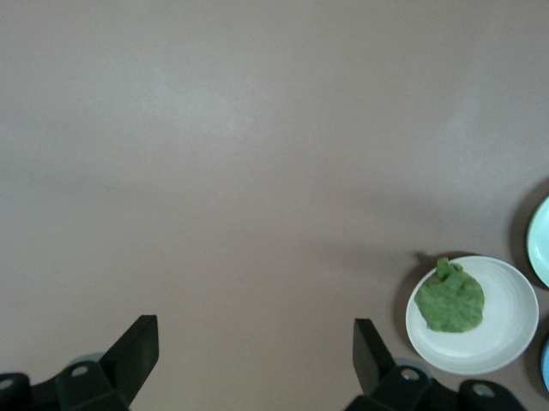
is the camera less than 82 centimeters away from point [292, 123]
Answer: Yep
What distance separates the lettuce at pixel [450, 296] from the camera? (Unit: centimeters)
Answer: 51.2 centimeters
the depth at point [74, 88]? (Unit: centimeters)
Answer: 52.8 centimeters
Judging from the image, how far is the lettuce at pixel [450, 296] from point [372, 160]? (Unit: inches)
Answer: 9.6 inches
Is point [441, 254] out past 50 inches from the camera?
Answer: Nope
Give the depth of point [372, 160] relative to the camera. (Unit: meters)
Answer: 0.510 meters
